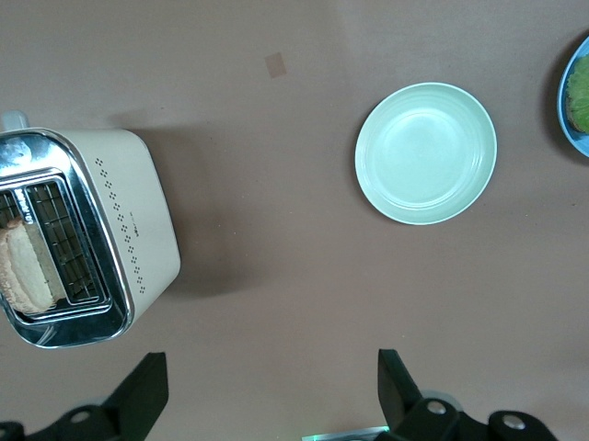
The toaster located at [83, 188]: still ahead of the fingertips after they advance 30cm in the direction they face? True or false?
False.
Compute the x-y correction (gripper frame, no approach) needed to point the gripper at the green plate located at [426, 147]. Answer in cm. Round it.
20cm to the right and 14cm up.
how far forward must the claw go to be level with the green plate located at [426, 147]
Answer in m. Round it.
0.37m.
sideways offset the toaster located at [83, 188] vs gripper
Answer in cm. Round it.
21cm to the left.
